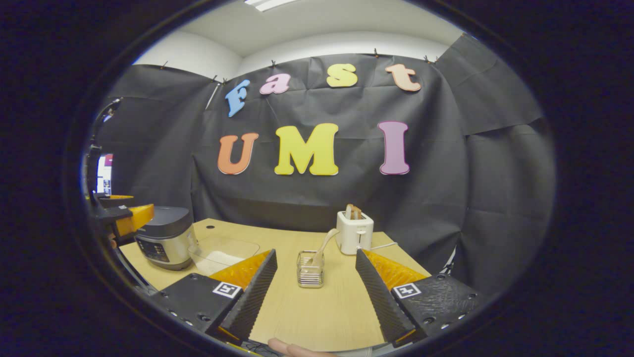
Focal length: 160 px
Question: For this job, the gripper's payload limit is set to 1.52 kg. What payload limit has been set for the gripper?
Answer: 1.52 kg

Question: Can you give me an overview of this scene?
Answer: A gripper with two dark, ridged jaws reaches over a light wooden table that holds a white toaster, a small wire rack and a rice cooker. Behind the table hangs a dark backdrop with colourful letters spelling "Fast UMI". The view is round, with black around the edges, as if through a fisheye lens.

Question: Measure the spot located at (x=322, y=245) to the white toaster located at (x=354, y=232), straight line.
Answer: 17 cm

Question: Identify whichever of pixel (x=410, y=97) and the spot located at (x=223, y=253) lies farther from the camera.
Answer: pixel (x=410, y=97)

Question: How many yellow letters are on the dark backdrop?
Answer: Two yellow letters

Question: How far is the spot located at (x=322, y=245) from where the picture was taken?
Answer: 44 cm

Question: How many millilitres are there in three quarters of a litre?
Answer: Three quarters of a litre is 750 millilitres.

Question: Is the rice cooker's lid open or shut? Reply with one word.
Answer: Shut

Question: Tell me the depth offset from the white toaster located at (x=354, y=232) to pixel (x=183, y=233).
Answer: -21 cm

